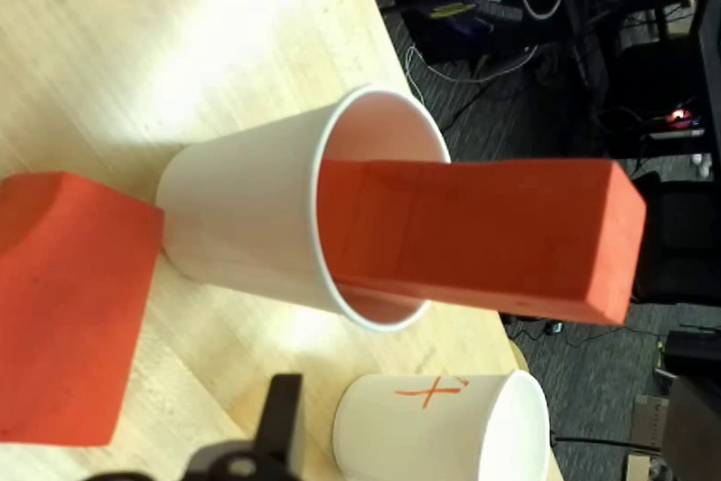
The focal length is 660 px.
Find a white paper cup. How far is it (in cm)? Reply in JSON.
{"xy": [439, 437], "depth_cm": 30.0}
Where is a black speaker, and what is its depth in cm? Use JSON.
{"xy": [700, 353], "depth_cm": 468.1}
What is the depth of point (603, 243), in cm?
16.6
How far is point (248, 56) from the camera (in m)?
0.277
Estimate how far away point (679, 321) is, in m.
4.952
